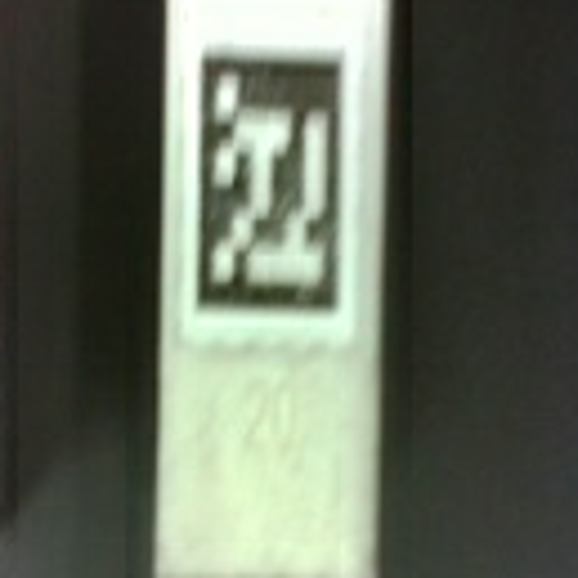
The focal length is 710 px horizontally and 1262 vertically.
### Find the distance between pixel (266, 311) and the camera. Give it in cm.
9.6 cm

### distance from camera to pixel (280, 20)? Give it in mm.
98 mm

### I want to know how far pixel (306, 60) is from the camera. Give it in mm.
98 mm

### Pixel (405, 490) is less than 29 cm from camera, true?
yes

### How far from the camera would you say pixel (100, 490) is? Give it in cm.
12.1 cm

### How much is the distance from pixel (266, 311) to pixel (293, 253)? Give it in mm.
6 mm

